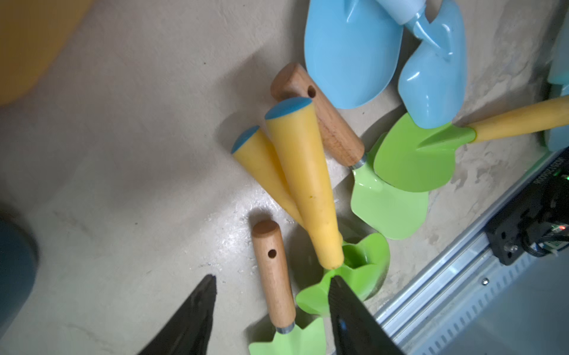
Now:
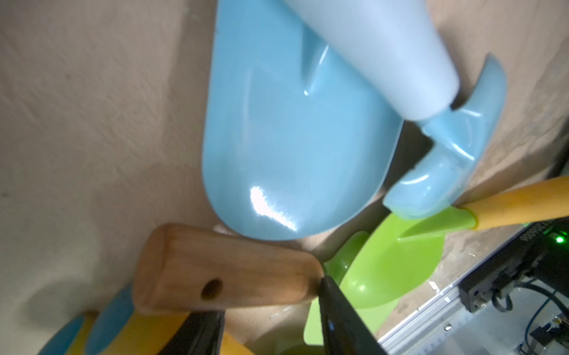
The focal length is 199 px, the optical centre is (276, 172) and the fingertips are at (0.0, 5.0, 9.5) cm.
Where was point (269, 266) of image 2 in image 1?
[333, 126]
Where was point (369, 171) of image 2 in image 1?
[382, 66]
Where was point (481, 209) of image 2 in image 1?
[478, 125]
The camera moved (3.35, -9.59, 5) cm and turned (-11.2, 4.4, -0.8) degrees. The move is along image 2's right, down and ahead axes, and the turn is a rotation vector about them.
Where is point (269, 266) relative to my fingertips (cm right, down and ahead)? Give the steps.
In image 1: (333, 126)
Lens distortion: small
Without the rotation = (333, 126) rotated by (11.2, -4.4, 0.8) degrees = (321, 85)
Shift in y = 85 − 266 = -181 px
Pixels from centre = 85 − 172 = -87 px
Depth = (focal length × move down − pixels from centre × move ahead) / shift = (199 × (-9.59) − (-87) × 5) / (-181) = (-1908.41 − (-435)) / (-181) = -1473.41 / (-181) = 8.1 cm
Right of the camera ≈ -0.3 cm
Down from the camera ≈ 3.6 cm
Offset = (right, down, depth) − fingertips = (-0.3, 3.6, 8.1) − (0.0, 5.0, 9.5) = (-0.3, -1.4, -1.4) cm
Between the fingers? no
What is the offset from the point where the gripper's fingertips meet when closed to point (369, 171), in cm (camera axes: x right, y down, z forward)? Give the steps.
In image 1: (382, 66)
Lens distortion: small, but non-square pixels can throw off triangulation
Estimated depth ≈ 8.5 cm
Right of the camera = (x − centre x) × depth / focal length = (369 − 276) × 8.5 / 199 = 4.0 cm
Down from the camera = (y − centre y) × depth / focal length = (171 − 172) × 8.5 / 199 = 0.0 cm
Offset = (right, down, depth) − fingertips = (4.0, 0.0, 8.5) − (0.0, 5.0, 9.5) = (4.0, -5.0, -1.0) cm
Between the fingers? no
